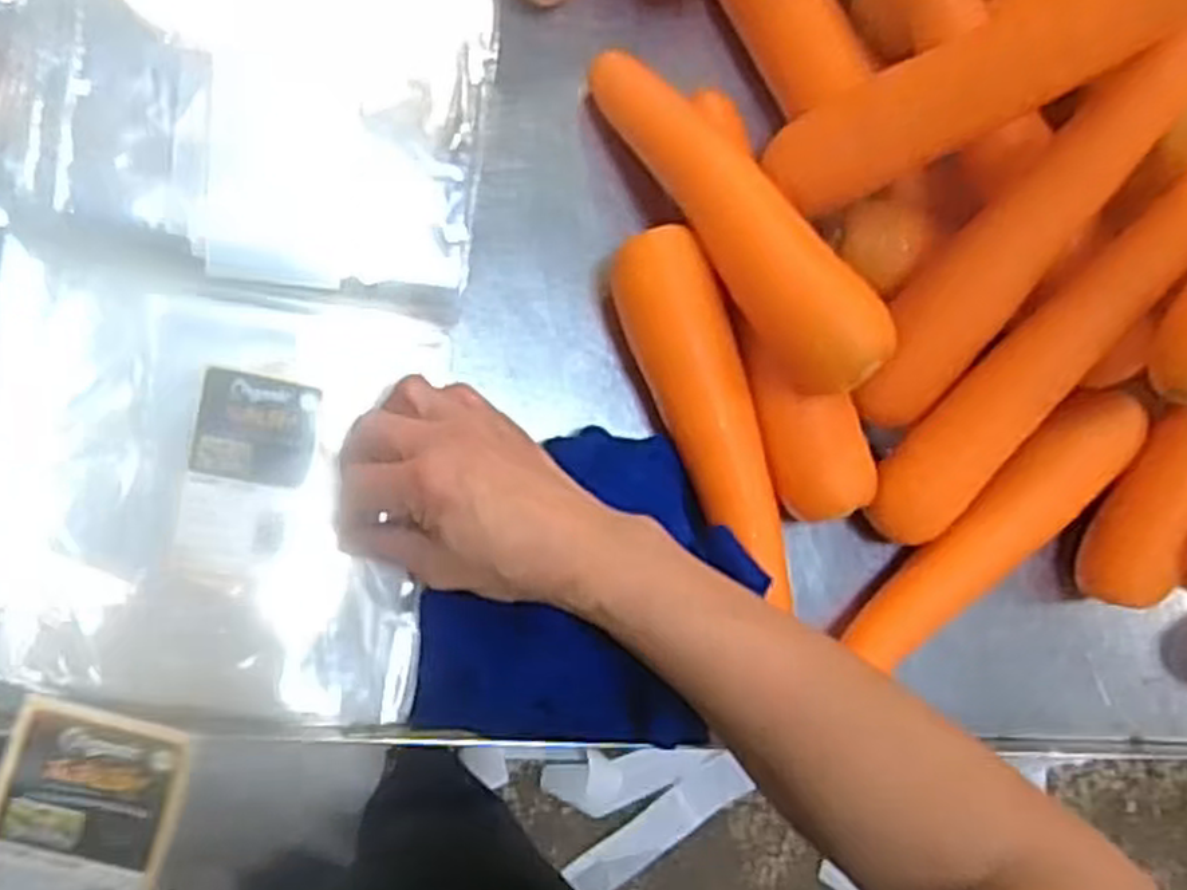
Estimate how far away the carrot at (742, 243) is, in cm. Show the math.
Edges: (591, 68), (870, 377)
True size: about 19.4 cm
Size in pixels = sqrt((870 - 591)^2 + (377 - 68)^2) = 416 px
Focal length: about 1030 px
Depth = focal length * true size / size in pixels = 1030 * 19.4 / 416 = 48.0 cm
